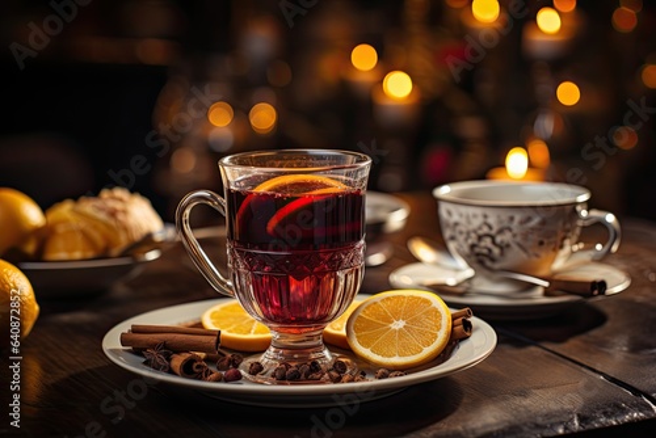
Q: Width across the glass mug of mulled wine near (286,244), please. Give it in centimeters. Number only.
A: 12.3
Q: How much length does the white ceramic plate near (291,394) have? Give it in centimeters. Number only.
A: 20.5
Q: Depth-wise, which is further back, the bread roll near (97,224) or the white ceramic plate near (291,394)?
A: bread roll
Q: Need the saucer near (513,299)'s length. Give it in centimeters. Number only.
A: 15.2
